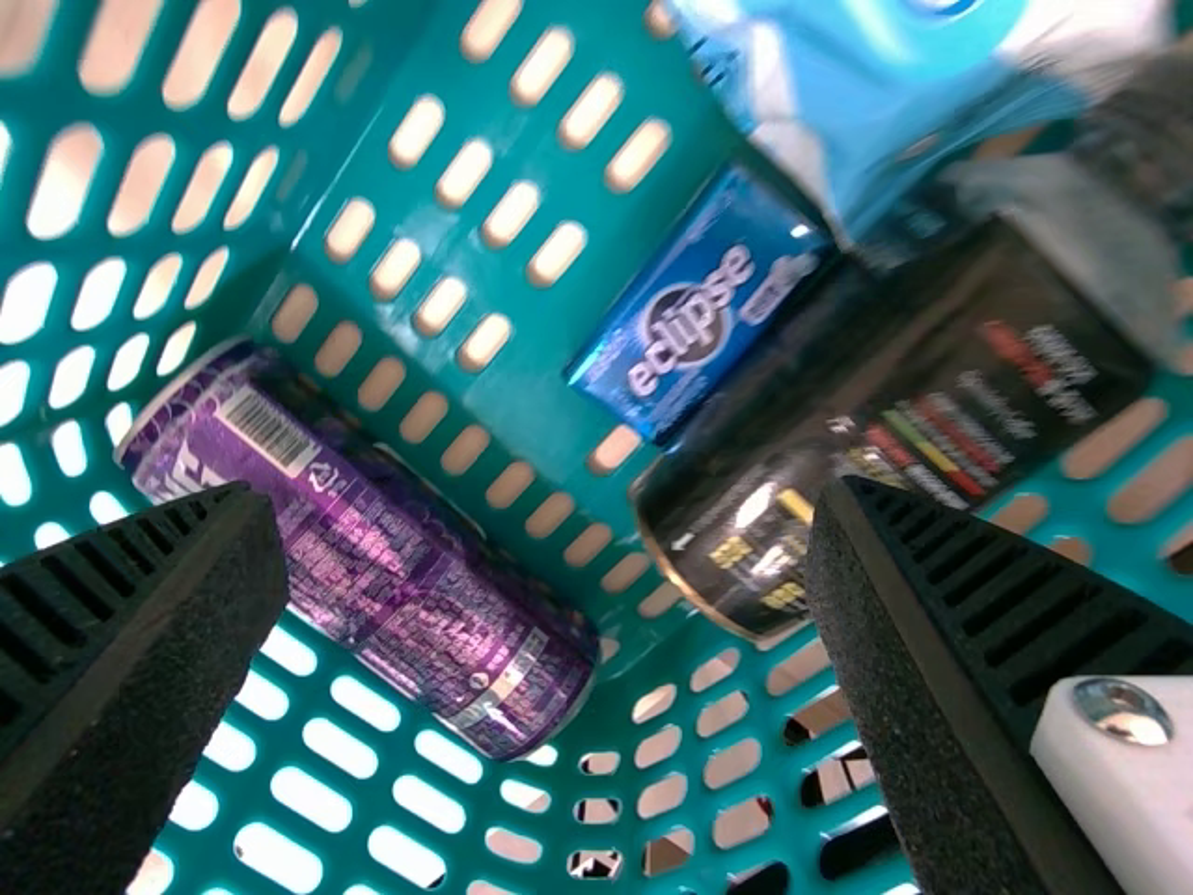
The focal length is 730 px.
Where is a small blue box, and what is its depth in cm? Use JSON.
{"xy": [694, 312], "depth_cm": 20.2}
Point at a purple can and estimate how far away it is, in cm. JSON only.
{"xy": [396, 578], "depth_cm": 21.1}
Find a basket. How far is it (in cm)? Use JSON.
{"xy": [416, 191], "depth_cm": 21.7}
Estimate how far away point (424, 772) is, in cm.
23.7
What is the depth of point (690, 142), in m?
0.21
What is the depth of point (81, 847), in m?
0.07
